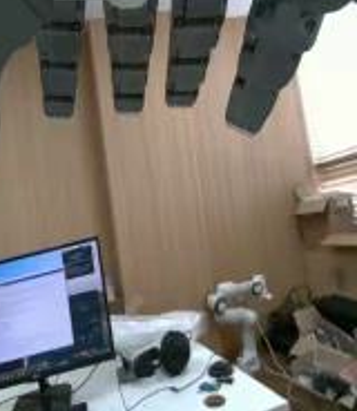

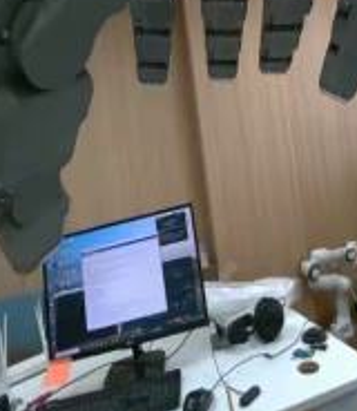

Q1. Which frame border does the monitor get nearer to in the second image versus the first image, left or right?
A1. Right.

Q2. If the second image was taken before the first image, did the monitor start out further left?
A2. No.

